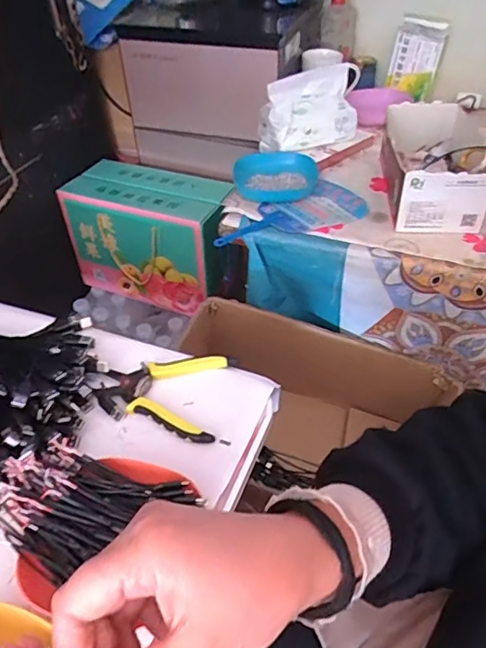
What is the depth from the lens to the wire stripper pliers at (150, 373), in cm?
57.3
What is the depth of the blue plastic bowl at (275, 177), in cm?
85.9
